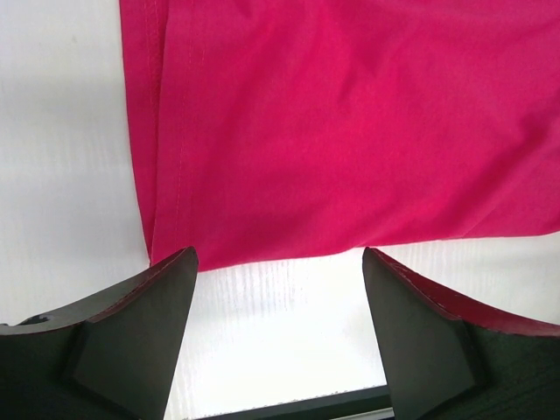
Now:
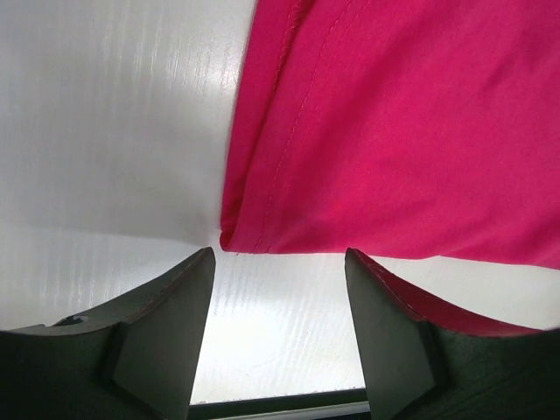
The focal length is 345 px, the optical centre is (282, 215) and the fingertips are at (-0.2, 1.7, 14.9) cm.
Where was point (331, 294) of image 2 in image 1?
[278, 305]
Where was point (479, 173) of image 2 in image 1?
[370, 167]
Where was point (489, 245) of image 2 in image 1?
[411, 225]
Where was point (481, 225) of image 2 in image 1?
[392, 210]
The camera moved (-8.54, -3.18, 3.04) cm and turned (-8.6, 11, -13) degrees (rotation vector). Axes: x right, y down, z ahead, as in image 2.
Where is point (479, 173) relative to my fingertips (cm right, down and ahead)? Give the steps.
Match in image 1: (370, 167)
Lens distortion: small
With the camera's turn undone = (370, 167) rotated by (8.6, -11, 13) degrees = (318, 129)
Disparity in x = 318 - 479 = -161 px
Pixels from centre = 318 - 282 = 36 px
Depth = (focal length * move right - pixels from centre * move ahead) / disparity = (345 * (-8.54) - 36 * 3.04) / (-161) = (-2946.3 - 109.44) / (-161) = -3055.74 / (-161) = 19.0 cm
Right of the camera: about 11.0 cm
Down from the camera: about -2.3 cm
Offset = (right, down, depth) - fingertips = (11.0, -2.3, 19.0) - (-0.2, 1.7, 14.9) = (11.2, -4.0, 4.1) cm
Would the fingertips close on that exact spot? no
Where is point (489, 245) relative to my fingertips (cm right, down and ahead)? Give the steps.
Match in image 1: (411, 225)
Lens distortion: small
With the camera's turn undone = (411, 225) rotated by (8.6, -11, 13) degrees = (341, 194)
Disparity in x = 341 - 489 = -148 px
Pixels from centre = 341 - 282 = 59 px
Depth = (focal length * move right - pixels from centre * move ahead) / disparity = (345 * (-8.54) - 59 * 3.04) / (-148) = (-2946.3 - 179.36) / (-148) = -3125.66 / (-148) = 21.1 cm
Right of the camera: about 12.9 cm
Down from the camera: about 1.9 cm
Offset = (right, down, depth) - fingertips = (12.9, 1.9, 21.1) - (-0.2, 1.7, 14.9) = (13.1, 0.2, 6.2) cm
Would the fingertips close on that exact spot? no
